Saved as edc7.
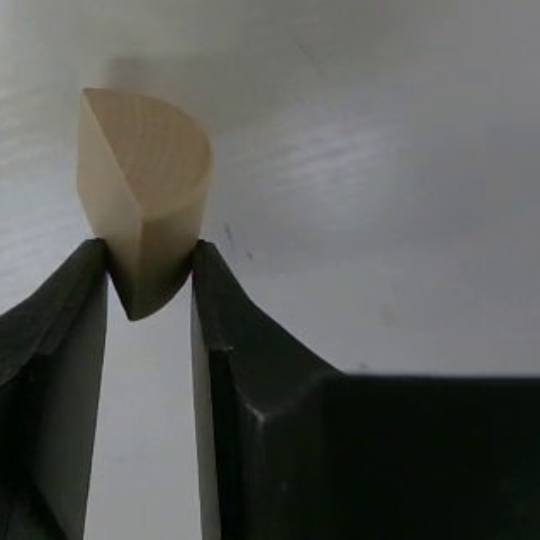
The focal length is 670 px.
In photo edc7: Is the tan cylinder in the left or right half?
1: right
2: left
2
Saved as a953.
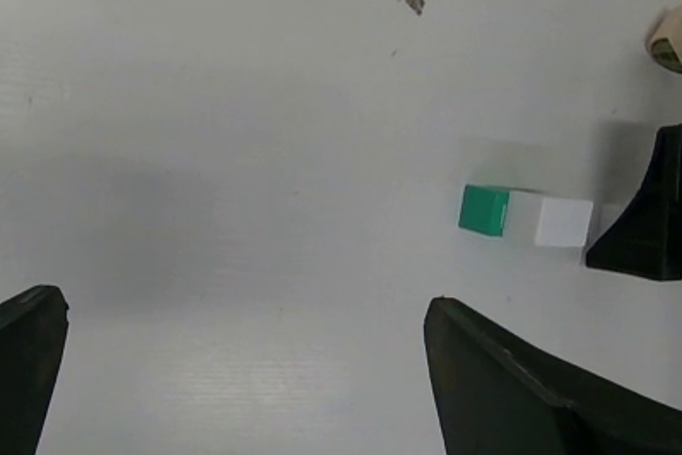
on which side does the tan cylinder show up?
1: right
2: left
1
